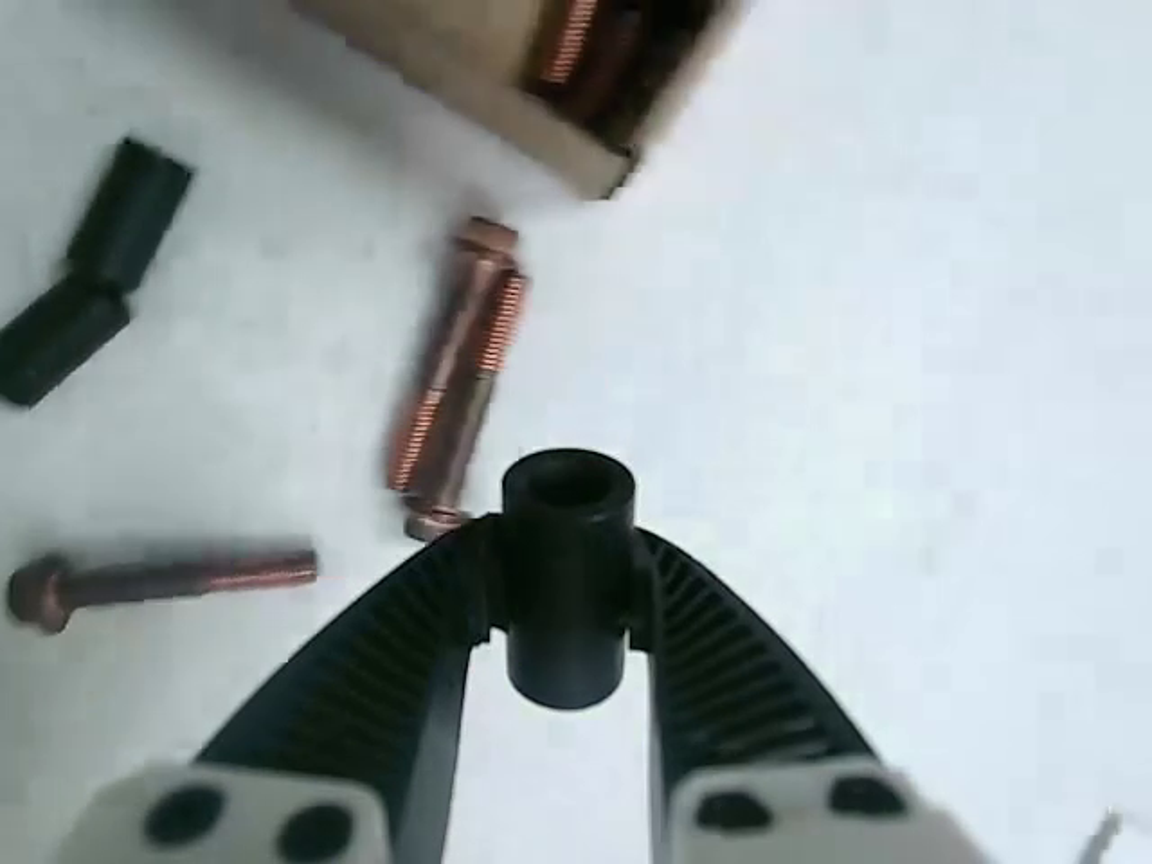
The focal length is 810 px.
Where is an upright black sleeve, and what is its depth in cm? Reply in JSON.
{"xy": [569, 524], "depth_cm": 11.8}
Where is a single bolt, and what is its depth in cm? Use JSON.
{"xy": [162, 582], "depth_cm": 20.6}
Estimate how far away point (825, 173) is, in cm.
21.9
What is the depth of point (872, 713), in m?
0.24
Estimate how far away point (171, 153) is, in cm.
20.1
